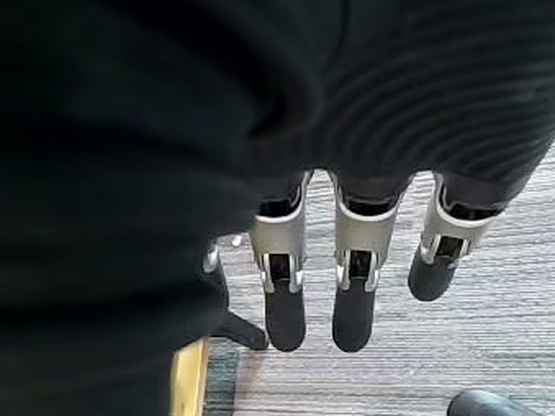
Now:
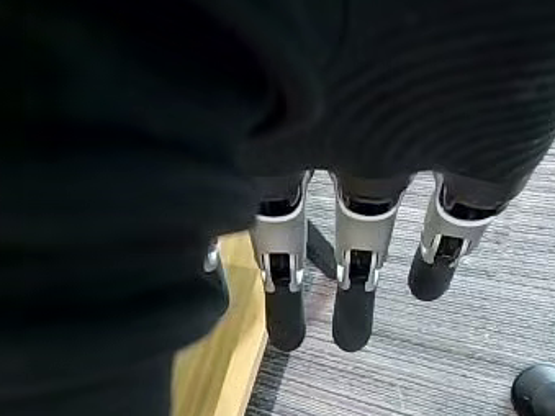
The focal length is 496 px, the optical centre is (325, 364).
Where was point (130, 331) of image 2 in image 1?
on the gripper
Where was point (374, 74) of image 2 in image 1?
on the gripper
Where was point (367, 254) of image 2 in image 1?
on the gripper
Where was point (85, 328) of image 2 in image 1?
on the gripper
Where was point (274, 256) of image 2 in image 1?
on the gripper
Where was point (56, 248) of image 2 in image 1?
on the gripper
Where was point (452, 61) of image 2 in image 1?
on the gripper
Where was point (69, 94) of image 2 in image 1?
on the gripper
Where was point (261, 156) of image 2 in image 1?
on the gripper
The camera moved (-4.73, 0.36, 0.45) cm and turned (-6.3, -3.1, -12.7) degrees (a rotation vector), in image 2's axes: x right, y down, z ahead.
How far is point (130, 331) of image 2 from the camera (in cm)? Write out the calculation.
Match in image 1: it moves with the camera, so can't triangulate
Estimated depth ≈ 4.9 cm
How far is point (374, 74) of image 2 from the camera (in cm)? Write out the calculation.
Match in image 1: it moves with the camera, so can't triangulate
Estimated depth ≈ 5.2 cm
